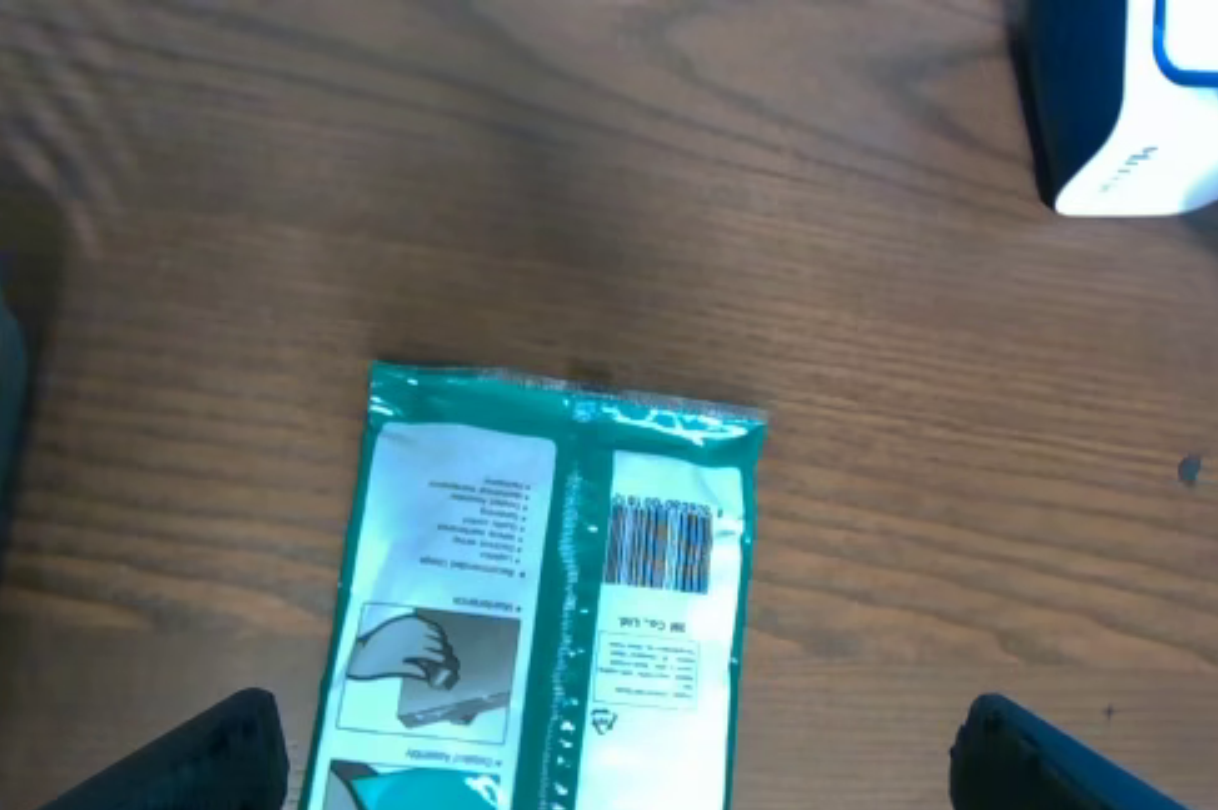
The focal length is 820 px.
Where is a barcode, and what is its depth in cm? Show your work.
Location: (659, 528)
Endpoints: (609, 538), (709, 549)
Size in the image = sqrt((709 - 609)**2 + (549 - 538)**2) = 101 px
Actual size ~ 3.4 cm
Distance from the camera = focal length * actual size / size in the image = 820 * 3.4 / 101 = 27.6 cm
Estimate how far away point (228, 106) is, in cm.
29.5
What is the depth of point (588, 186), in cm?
31.8
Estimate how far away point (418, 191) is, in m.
0.303
